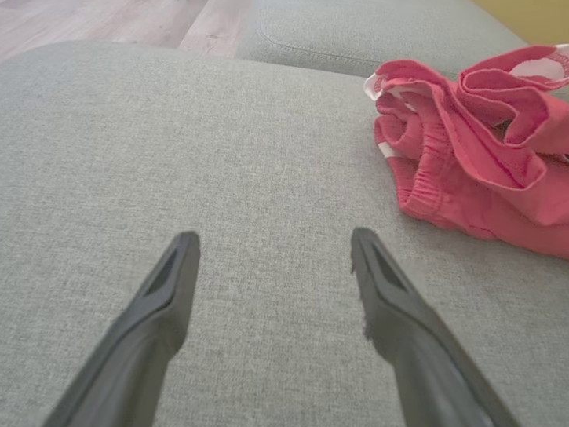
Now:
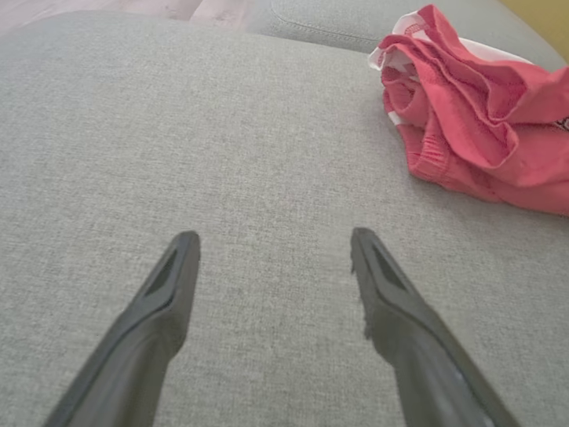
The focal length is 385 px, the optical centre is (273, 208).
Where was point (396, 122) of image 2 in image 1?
[387, 155]
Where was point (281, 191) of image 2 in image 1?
[265, 237]
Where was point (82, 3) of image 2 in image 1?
[76, 25]
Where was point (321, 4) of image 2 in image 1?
[311, 25]
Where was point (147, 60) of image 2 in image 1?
[131, 95]
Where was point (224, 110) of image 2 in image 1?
[207, 147]
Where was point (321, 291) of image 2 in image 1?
[306, 350]
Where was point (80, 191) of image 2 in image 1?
[54, 244]
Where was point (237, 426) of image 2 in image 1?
out of view
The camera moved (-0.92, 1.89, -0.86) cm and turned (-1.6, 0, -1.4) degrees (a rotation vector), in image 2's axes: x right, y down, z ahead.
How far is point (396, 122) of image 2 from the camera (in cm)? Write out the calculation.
Match in image 1: (387, 155)
Lens distortion: small
Corrected for the turn = (387, 155) rotated by (1.6, 0, 1.4) degrees = (389, 147)
Disparity in y = 147 - 122 = 25 px
Pixels from centre = 147 - 208 = -61 px
Depth = (focal length * move down - pixels from centre * move ahead) / disparity = (385 * 1.89 - (-61) * (-0.86)) / 25 = (727.65 - 52.46) / 25 = 675.19 / 25 = 27.0 cm
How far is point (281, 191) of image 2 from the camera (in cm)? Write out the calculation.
Match in image 1: (265, 237)
Lens distortion: small
Corrected for the turn = (265, 237) rotated by (1.6, 0, 1.4) degrees = (264, 226)
Disparity in y = 226 - 191 = 35 px
Pixels from centre = 226 - 208 = 18 px
Depth = (focal length * move down - pixels from centre * move ahead) / disparity = (385 * 1.89 - 18 * (-0.86)) / 35 = (727.65 - (-15.48)) / 35 = 743.13 / 35 = 21.2 cm
